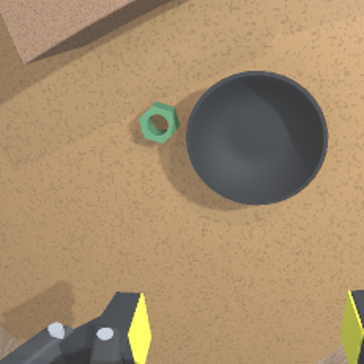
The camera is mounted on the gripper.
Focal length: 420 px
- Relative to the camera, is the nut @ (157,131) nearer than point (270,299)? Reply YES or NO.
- YES
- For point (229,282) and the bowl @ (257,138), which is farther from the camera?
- point (229,282)
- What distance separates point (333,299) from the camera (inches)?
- 14.1 inches
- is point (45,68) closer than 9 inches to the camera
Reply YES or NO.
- NO
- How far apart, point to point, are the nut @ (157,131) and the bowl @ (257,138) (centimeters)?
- 7.6 centimeters
